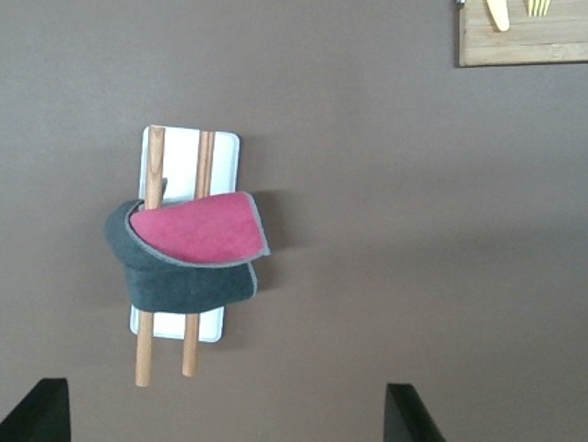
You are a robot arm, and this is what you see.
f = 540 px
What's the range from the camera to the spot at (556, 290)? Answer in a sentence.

The estimated depth of the spot at (556, 290) from the camera is 64.4 centimetres.

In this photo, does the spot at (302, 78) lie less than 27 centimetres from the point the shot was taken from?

No.

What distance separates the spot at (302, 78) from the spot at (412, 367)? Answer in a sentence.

Taking depth into account, the spot at (302, 78) and the spot at (412, 367) are 36.0 centimetres apart.

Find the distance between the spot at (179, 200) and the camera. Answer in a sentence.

In camera coordinates, the spot at (179, 200) has a depth of 59.1 centimetres.

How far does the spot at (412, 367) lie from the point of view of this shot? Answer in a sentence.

The z-distance from the camera to the spot at (412, 367) is 64.7 centimetres.

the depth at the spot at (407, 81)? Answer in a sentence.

The spot at (407, 81) appears at a camera distance of 59.4 centimetres.

